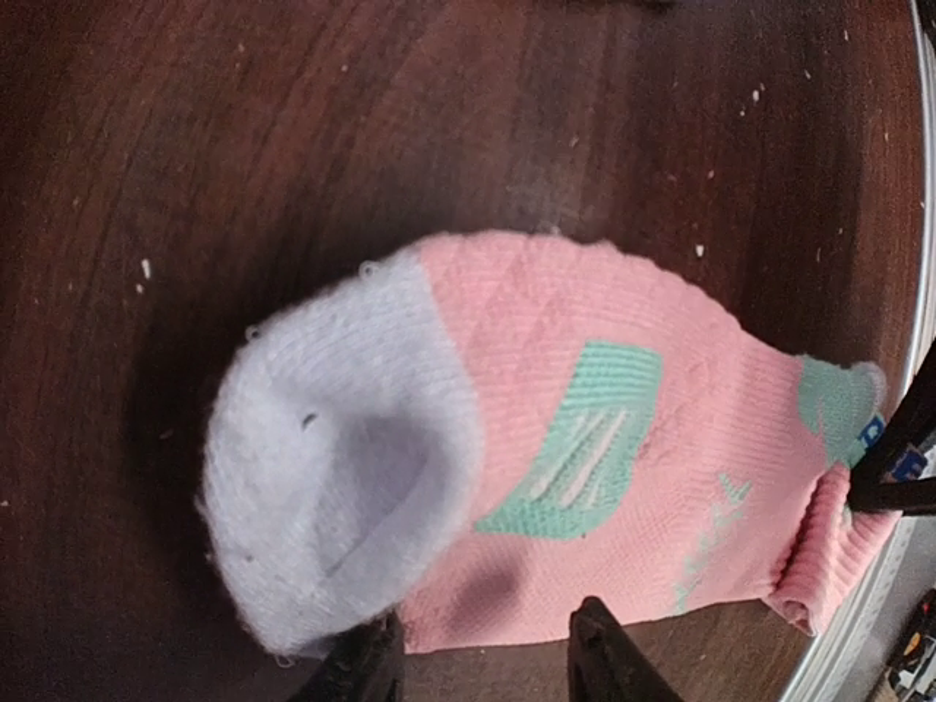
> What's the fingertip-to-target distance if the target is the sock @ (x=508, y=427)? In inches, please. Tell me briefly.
Around 1.7 inches to the sock @ (x=508, y=427).
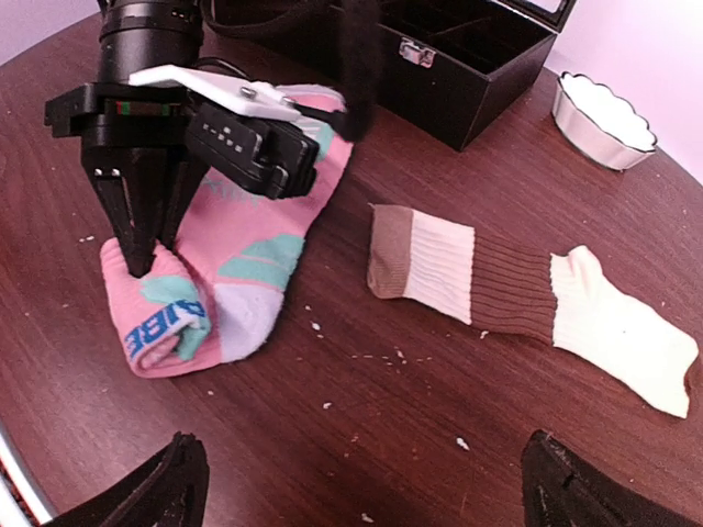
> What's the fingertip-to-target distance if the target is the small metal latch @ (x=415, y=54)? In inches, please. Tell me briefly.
Around 11.1 inches to the small metal latch @ (x=415, y=54).
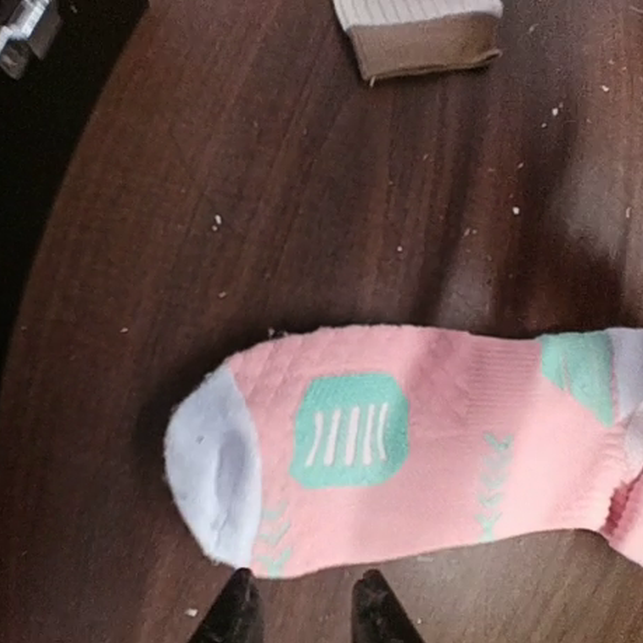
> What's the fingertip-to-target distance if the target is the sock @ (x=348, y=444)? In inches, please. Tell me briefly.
Around 3.0 inches to the sock @ (x=348, y=444).
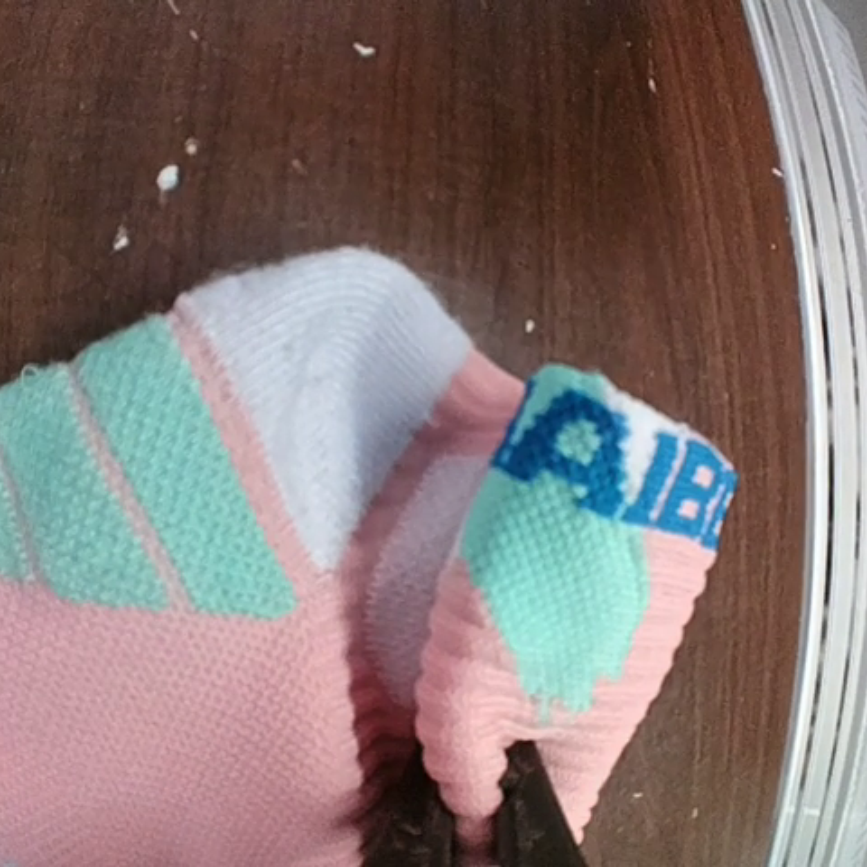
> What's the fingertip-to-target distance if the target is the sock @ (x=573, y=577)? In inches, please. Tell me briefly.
Around 1.7 inches to the sock @ (x=573, y=577).
